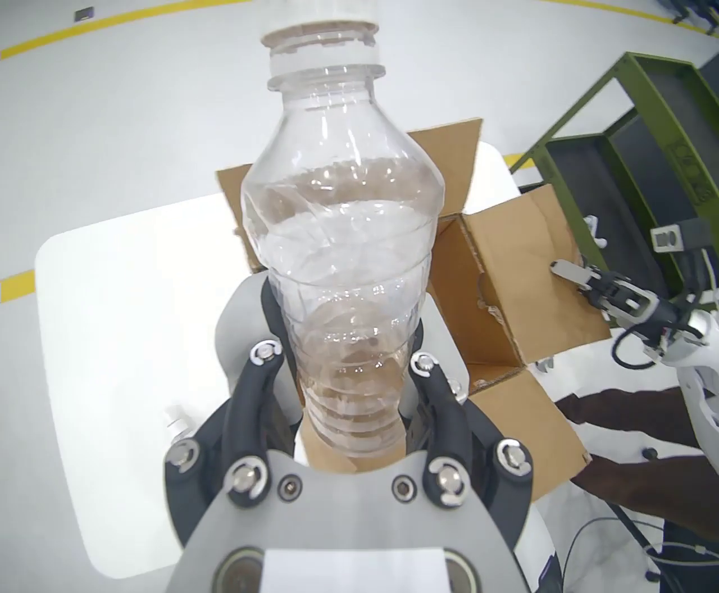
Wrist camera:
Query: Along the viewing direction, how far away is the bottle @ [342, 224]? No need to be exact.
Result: 0.07 m
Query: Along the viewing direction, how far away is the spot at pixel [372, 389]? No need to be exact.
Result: 0.11 m
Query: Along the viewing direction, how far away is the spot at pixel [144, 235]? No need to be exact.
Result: 0.48 m
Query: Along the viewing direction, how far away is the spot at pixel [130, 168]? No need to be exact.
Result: 1.12 m
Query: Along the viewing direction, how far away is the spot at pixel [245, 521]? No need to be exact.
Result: 0.05 m
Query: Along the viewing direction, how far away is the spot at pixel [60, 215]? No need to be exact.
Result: 1.04 m
